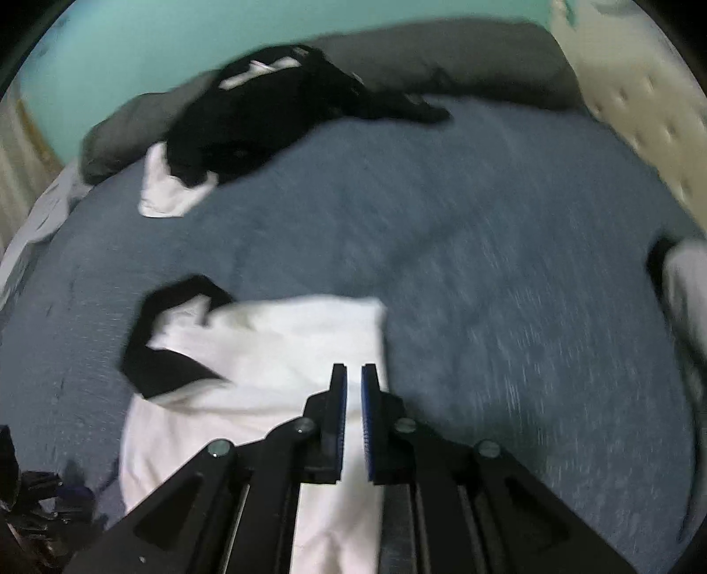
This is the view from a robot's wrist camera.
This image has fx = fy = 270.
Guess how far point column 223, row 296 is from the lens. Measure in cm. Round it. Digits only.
24
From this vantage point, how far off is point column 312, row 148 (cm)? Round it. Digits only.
43
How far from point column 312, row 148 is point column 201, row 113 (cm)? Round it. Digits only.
29
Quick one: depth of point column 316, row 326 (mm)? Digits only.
214
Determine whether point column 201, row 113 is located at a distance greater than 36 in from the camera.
No.
